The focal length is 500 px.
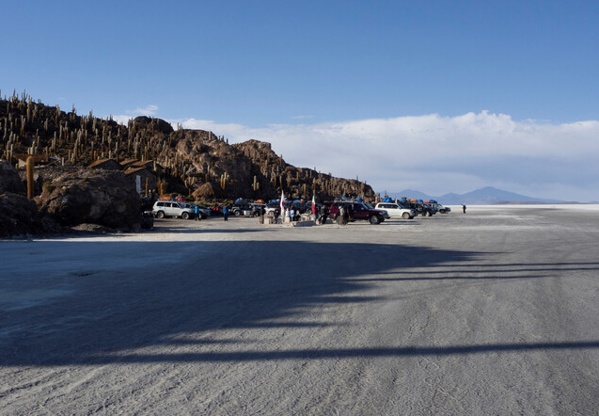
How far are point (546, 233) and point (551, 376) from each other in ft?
76.5

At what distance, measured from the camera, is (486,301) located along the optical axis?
25.6 ft

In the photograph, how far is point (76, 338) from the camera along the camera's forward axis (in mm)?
5644

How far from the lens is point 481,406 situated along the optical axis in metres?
3.89

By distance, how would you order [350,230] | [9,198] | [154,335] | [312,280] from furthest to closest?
1. [350,230]
2. [9,198]
3. [312,280]
4. [154,335]

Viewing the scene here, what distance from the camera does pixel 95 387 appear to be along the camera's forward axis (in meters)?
4.19

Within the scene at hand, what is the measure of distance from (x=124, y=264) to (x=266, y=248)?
560cm

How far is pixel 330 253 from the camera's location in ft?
50.1

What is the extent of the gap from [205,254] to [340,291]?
680 cm

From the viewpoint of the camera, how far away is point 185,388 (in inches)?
166

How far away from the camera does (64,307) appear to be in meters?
7.23

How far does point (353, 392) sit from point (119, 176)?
1093 inches

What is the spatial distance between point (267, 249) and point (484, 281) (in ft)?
26.5

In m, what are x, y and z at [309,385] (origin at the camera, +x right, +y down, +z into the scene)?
(0.09, 1.52, 4.31)

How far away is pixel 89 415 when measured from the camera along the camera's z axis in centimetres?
366

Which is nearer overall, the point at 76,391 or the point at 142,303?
the point at 76,391

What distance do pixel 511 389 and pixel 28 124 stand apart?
87.3 meters

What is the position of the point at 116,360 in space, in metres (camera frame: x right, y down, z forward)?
(-1.80, 1.49, 4.90)

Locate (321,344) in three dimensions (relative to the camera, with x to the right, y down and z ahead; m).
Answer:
(0.24, 1.51, 5.50)

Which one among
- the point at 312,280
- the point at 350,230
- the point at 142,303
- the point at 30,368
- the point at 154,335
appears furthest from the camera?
the point at 350,230

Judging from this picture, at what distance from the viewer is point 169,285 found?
30.0ft

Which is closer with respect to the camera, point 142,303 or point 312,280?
point 142,303

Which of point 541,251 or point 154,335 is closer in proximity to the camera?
point 154,335
